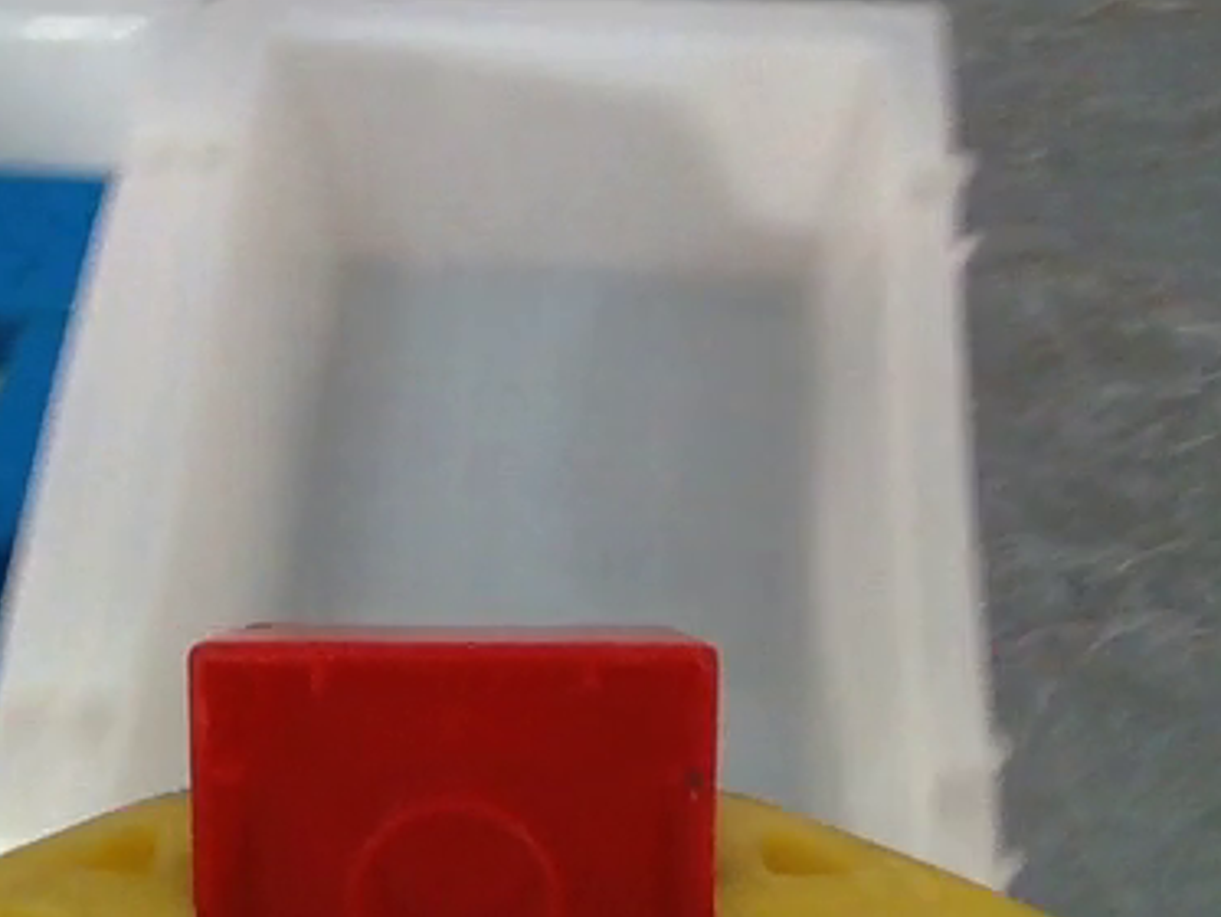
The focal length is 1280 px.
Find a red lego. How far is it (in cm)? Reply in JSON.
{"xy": [453, 866], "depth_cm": 6.6}
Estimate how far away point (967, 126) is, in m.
0.288
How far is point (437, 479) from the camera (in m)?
0.260
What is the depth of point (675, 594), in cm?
24.7
